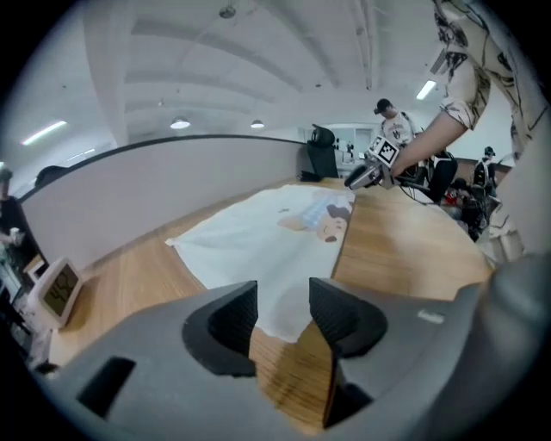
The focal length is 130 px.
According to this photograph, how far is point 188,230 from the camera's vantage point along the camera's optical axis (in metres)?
0.288

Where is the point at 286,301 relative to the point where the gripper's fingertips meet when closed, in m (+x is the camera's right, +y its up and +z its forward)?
(-0.002, -0.034, 0.012)

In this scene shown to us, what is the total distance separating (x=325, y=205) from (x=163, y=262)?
15.53 inches

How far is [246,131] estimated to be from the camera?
6.040m

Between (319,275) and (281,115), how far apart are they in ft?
22.522

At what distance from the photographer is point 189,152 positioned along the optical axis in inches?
13.40

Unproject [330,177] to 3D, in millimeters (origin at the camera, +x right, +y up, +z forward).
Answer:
(438, 362, 1077)

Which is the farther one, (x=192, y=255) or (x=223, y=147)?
(x=223, y=147)

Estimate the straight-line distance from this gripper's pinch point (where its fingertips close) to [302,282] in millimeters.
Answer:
45

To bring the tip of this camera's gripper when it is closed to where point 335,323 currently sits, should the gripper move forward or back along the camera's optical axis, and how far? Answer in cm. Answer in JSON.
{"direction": "back", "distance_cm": 4.5}

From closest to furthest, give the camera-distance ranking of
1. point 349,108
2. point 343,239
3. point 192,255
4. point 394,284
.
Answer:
point 394,284 < point 192,255 < point 343,239 < point 349,108

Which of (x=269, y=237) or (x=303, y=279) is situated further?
(x=269, y=237)

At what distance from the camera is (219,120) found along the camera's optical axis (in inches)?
200.07

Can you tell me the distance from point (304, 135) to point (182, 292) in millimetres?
7463

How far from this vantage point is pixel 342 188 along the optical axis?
0.554 metres

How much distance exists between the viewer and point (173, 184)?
326 millimetres

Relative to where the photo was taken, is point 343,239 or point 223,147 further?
point 223,147

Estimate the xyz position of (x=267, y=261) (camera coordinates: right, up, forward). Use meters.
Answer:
(-0.018, -0.061, 0.178)

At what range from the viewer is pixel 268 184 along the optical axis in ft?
2.301

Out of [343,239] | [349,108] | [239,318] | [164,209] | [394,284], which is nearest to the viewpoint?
[239,318]

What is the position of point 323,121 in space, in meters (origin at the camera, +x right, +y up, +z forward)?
(1.779, 4.031, 4.530)

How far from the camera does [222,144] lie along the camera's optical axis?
1.405 feet

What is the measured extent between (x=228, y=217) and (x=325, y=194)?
323mm

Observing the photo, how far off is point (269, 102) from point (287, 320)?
7.243 m

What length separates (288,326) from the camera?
10.0 cm

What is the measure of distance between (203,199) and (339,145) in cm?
736.1

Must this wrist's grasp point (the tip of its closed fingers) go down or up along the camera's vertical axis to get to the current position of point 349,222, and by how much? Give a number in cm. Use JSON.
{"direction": "up", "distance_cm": 4.3}
